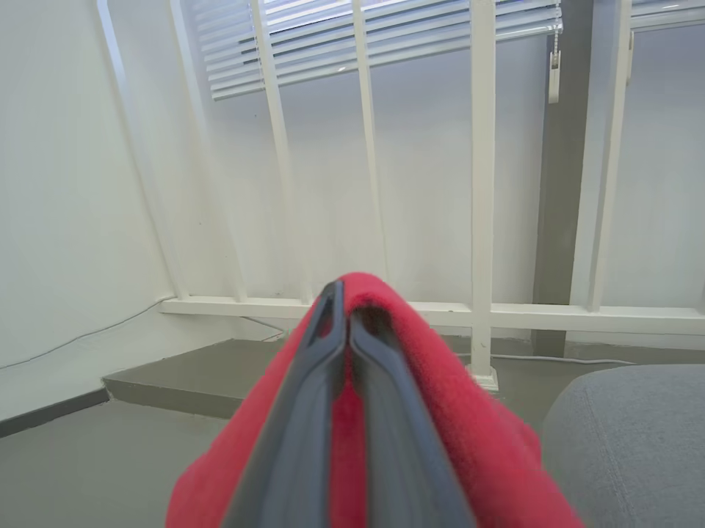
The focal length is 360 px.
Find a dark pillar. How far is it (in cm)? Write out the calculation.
Position in the image: (560, 219)
Opposite edges: (542, 150), (583, 153)
Size in the image = √((583 - 542)² + (153 - 150)²) = 41 px
True size ≈ 8.3 cm
Depth = focal length · true size / size in the image = 360 · 8.3 / 41 = 72.9 cm
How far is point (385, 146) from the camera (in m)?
0.93
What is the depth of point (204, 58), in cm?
89.9
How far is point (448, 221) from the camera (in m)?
0.95
